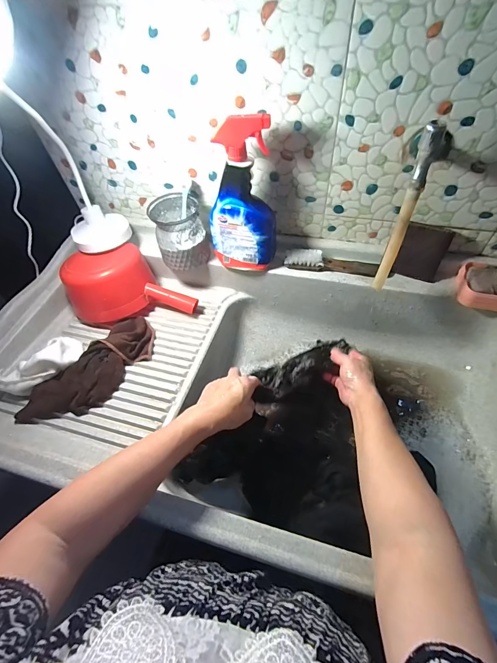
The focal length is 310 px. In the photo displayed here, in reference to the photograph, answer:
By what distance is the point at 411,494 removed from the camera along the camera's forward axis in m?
0.329

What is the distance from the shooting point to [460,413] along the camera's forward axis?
62.5 cm

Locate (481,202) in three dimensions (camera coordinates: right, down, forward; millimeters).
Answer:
(386, -214, 517)

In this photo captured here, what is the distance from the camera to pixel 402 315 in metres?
0.651

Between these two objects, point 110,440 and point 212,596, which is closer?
point 212,596

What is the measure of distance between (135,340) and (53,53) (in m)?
0.485

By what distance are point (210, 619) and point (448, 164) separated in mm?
640

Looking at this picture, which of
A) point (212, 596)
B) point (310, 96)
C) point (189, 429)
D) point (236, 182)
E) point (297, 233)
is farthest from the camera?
point (297, 233)

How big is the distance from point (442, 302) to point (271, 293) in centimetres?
33.5

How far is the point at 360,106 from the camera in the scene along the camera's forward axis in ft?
1.505

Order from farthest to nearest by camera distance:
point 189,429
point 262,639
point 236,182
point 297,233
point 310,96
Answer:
1. point 297,233
2. point 236,182
3. point 310,96
4. point 189,429
5. point 262,639

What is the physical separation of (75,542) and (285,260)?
0.547 meters

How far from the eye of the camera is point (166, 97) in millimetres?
519

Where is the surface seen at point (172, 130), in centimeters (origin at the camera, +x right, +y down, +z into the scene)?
(-13.5, -35.9, 55.7)

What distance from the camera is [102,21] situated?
45.8 cm

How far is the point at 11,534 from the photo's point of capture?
29.1 centimetres

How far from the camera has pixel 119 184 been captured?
68.6 cm

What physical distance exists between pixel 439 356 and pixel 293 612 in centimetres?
59.1

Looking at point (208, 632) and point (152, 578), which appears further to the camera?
point (152, 578)

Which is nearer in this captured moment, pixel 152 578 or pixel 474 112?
pixel 152 578

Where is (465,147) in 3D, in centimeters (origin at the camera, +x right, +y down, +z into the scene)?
(32.2, -27.3, 46.3)

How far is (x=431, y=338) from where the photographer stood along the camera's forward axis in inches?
26.62

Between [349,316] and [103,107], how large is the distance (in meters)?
0.617
